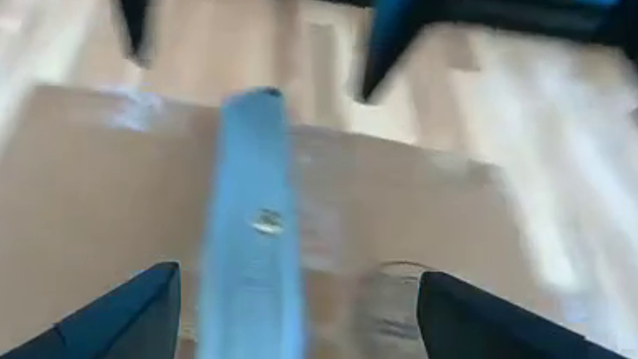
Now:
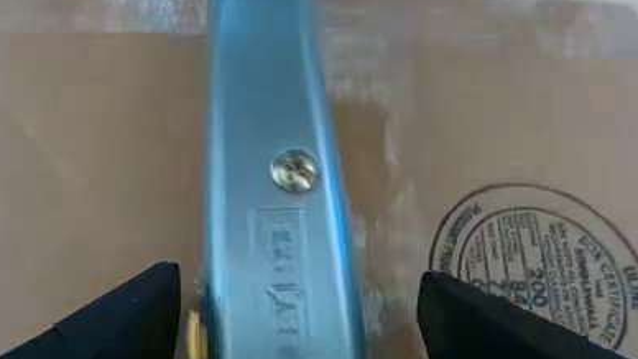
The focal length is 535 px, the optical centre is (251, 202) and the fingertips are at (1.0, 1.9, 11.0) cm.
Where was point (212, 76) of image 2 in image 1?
[224, 161]
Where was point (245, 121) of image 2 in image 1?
[244, 190]
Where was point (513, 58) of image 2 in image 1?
[418, 184]
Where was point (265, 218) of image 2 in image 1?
[245, 246]
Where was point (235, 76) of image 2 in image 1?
[239, 163]
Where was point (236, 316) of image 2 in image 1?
[219, 305]
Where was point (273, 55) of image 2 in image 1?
[265, 154]
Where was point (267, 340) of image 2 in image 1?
[239, 318]
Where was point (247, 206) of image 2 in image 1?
[233, 238]
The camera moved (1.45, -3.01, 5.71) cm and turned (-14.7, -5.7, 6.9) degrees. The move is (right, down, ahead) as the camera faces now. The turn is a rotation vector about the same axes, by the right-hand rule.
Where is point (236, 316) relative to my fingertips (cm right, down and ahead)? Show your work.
In image 1: (219, 305)
Lens distortion: small
Without the rotation = (219, 305) rotated by (14.7, 5.7, -6.9) degrees = (277, 166)
Shift in y = 166 - 316 = -150 px
Pixels from centre = 166 - 202 = -36 px
Depth = (focal length × move down - pixels from centre × move ahead) / shift = (535 × (-3.01) - (-36) × 5.71) / (-150) = (-1610.35 - (-205.56)) / (-150) = -1404.79 / (-150) = 9.4 cm
Right of the camera = (x - centre x) × depth / focal length = (236 - 251) × 9.4 / 535 = -0.3 cm
Down from the camera = (y - centre y) × depth / focal length = (316 - 202) × 9.4 / 535 = 2.0 cm
From the fingertips = (right, down, depth) - fingertips = (-0.3, 2.0, 9.4) - (1.0, 1.9, 11.0) = (-1.3, 0.1, -1.6) cm
If I closed now, would that point be between the fingertips? yes
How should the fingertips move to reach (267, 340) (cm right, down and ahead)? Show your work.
In image 1: (239, 318)
Lens distortion: small
Without the rotation = (239, 318) rotated by (14.7, 5.7, -6.9) degrees = (298, 177)
Shift in y = 177 - 340 = -163 px
Pixels from centre = 177 - 202 = -25 px
Depth = (focal length × move down - pixels from centre × move ahead) / shift = (535 × (-3.01) - (-25) × 5.71) / (-163) = (-1610.35 - (-142.75)) / (-163) = -1467.6 / (-163) = 9.0 cm
Right of the camera = (x - centre x) × depth / focal length = (267 - 251) × 9.0 / 535 = 0.3 cm
Down from the camera = (y - centre y) × depth / focal length = (340 - 202) × 9.0 / 535 = 2.3 cm
From the fingertips = (right, down, depth) - fingertips = (0.3, 2.3, 9.0) - (1.0, 1.9, 11.0) = (-0.7, 0.4, -2.0) cm
If I closed now, would that point be between the fingertips? yes
